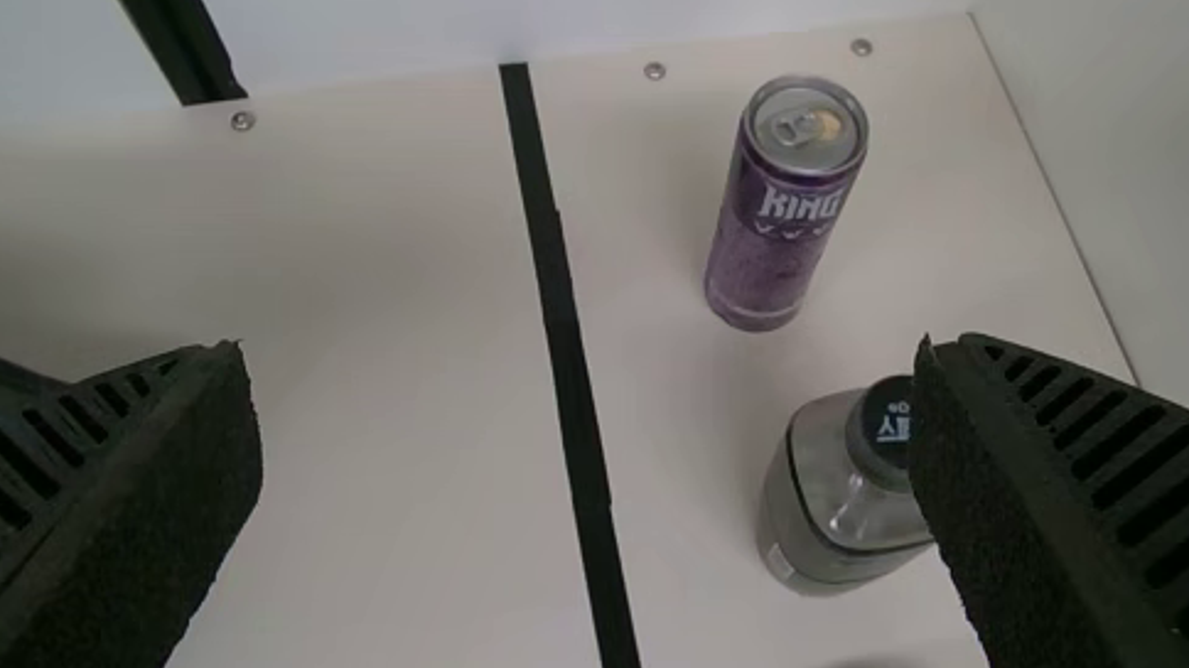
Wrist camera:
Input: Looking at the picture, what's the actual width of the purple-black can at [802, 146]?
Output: ~5.0 cm
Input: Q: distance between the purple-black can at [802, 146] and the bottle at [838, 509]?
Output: ~15.3 cm
